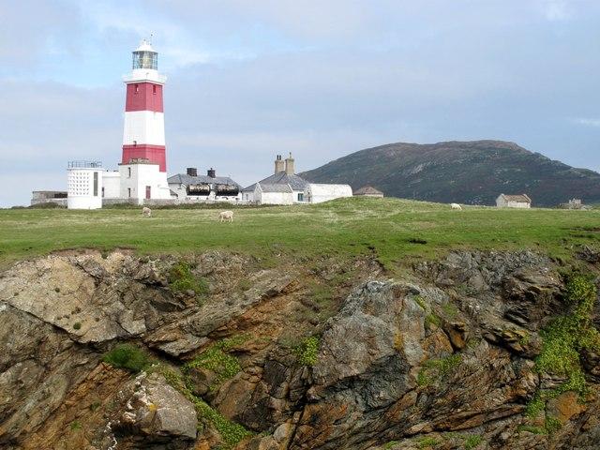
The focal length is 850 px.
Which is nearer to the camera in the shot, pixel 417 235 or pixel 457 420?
pixel 457 420

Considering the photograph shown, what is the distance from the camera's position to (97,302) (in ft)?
115

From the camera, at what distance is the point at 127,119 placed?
74625 millimetres

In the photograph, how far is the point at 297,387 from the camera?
110 feet

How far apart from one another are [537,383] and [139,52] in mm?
51009

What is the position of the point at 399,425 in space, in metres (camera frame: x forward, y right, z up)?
(33.91, 4.00, -8.02)

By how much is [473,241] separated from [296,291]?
989 cm

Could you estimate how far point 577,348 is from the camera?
36.9m

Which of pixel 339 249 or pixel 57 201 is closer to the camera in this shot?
pixel 339 249

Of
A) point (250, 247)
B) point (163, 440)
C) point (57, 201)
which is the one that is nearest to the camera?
point (163, 440)

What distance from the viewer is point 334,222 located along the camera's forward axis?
49094 millimetres

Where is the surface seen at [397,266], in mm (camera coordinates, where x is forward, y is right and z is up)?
(38094, 4410, -1878)

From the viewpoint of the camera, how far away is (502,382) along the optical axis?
116 feet

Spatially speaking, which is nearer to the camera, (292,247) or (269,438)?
(269,438)

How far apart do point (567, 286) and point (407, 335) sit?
909 cm

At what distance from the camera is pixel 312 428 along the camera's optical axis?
33.0 metres

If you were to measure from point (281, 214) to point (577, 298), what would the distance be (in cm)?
2254

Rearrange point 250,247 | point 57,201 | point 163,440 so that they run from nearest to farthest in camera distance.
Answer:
point 163,440, point 250,247, point 57,201

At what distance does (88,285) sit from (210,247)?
5903mm

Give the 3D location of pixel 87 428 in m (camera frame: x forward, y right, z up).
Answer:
(32.72, -8.21, -7.88)

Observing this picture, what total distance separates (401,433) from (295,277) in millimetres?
8169

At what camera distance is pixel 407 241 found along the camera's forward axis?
41469 mm

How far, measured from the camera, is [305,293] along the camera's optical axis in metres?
37.1
